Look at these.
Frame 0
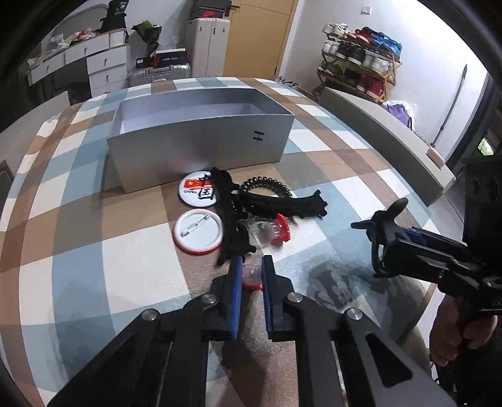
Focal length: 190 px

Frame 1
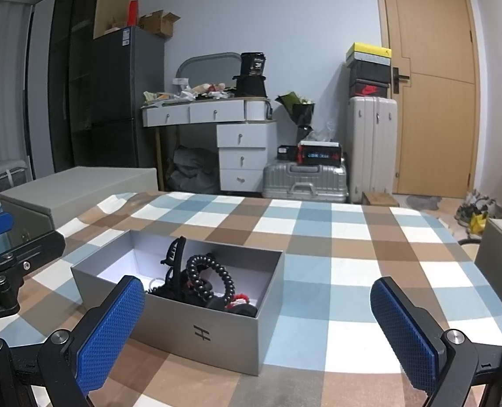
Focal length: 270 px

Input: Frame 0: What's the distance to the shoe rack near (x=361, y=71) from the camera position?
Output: I'd say 1006 mm.
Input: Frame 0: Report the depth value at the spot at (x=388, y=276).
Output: 91 mm, roughly.
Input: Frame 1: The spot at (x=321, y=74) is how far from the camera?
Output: I'd estimate 1872 mm.
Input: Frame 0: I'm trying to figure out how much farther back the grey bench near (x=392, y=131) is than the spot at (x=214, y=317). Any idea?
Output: I'd say 261 mm.
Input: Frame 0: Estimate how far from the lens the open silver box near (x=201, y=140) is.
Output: Somewhere near 159 mm.
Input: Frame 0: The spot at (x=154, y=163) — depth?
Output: That's 153 mm.
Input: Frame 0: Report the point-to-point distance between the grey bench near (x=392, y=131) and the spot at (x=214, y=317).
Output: My estimate is 494 mm.
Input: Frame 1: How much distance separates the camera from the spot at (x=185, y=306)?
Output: Looks like 172 mm.
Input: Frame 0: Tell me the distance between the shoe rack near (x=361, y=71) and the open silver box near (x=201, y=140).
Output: Roughly 1612 mm.
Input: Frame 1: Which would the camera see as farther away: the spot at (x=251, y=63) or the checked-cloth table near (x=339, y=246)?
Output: The spot at (x=251, y=63) sits farther back.
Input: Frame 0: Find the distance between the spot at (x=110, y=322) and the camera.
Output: 91 mm.
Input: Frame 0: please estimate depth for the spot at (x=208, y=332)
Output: 65 mm or so.
